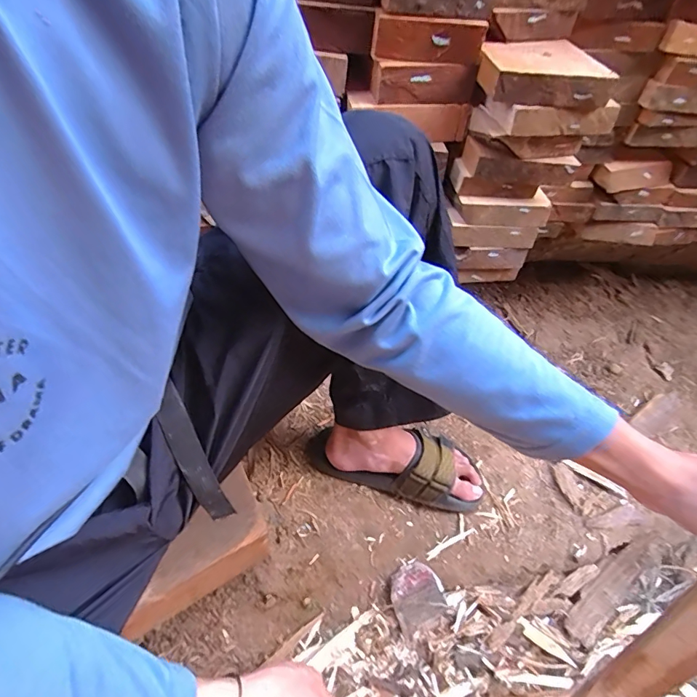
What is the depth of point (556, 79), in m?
0.479
